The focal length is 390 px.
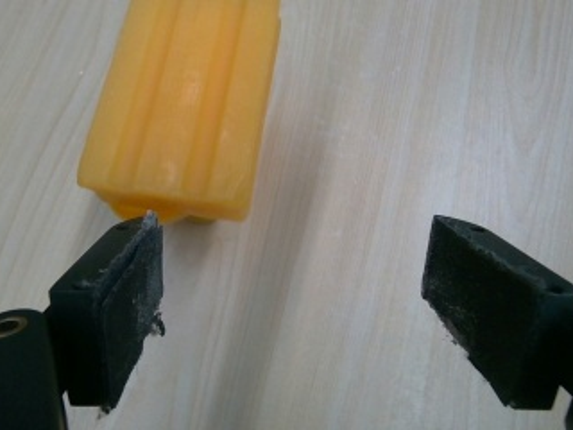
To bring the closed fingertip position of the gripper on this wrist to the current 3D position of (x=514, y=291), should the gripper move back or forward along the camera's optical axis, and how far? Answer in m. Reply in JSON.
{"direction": "back", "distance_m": 0.040}

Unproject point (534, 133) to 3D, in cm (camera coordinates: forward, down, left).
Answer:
(25.0, -5.0, -15.3)

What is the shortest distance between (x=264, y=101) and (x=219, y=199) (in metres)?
0.049

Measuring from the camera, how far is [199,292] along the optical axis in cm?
22.4

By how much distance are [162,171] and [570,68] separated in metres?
0.269

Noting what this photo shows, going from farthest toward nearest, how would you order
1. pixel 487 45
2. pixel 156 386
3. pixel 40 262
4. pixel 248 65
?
pixel 487 45, pixel 40 262, pixel 156 386, pixel 248 65

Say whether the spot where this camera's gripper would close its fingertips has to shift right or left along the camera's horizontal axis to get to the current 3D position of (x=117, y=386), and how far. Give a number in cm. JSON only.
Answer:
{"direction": "left", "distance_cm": 3.4}

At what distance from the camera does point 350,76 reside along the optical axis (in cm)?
26.4

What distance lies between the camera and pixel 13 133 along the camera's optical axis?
256mm

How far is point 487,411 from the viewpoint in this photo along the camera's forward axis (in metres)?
0.206

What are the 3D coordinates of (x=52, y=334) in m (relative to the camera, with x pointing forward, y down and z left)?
(0.064, 0.021, 0.040)

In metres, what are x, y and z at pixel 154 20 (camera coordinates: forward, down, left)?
(0.174, -0.090, 0.061)

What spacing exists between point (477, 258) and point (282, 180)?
0.551 ft

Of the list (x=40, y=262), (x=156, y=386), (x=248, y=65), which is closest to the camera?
(x=248, y=65)

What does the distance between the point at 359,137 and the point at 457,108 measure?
6.6 cm

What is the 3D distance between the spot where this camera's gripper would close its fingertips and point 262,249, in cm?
11.9

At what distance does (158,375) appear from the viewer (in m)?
0.211

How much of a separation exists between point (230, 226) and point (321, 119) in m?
0.092

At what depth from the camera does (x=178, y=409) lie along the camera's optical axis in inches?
8.12

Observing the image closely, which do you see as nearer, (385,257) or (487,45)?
(385,257)

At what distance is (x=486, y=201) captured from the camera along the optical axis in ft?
0.781

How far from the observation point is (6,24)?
0.283 meters

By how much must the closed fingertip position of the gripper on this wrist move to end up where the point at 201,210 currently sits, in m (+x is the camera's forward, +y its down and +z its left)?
(0.049, -0.009, 0.038)

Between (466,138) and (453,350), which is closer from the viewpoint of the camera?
(453,350)

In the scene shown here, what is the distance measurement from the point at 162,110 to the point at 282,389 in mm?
155

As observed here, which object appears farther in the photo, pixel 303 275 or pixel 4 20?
pixel 4 20

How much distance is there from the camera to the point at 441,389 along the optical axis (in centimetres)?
20.9
